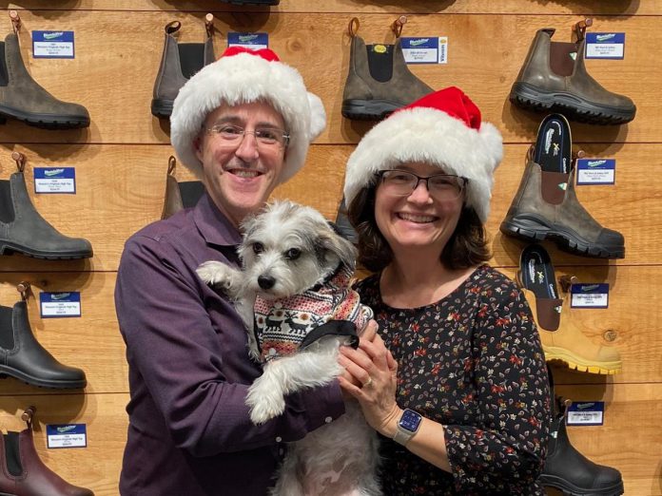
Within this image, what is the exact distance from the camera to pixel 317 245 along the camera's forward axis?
4.71ft

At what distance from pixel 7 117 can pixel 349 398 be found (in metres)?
1.78

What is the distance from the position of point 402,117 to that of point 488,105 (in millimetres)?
1050

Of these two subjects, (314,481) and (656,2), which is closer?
(314,481)

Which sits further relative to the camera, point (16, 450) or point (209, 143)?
point (16, 450)

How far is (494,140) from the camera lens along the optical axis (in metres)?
1.53

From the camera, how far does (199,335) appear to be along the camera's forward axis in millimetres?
1171

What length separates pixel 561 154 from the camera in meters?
2.36

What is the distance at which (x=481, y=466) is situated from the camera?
3.99ft

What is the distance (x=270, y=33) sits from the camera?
7.59 feet

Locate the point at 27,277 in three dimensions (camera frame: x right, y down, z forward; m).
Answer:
(-1.26, 0.12, 2.35)

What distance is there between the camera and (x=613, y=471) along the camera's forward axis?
7.80 feet

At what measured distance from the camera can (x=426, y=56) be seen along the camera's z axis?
2.38 m

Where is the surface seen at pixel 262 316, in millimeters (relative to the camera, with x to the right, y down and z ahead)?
(-161, 161, 1317)

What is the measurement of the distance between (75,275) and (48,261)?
117mm

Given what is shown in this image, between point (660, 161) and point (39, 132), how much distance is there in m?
2.64

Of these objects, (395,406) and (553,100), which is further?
(553,100)

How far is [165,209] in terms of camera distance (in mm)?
2275

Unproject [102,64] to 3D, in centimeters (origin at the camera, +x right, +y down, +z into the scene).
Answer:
(-93, -75, 230)

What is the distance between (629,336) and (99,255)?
2.33m

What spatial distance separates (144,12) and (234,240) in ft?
4.49
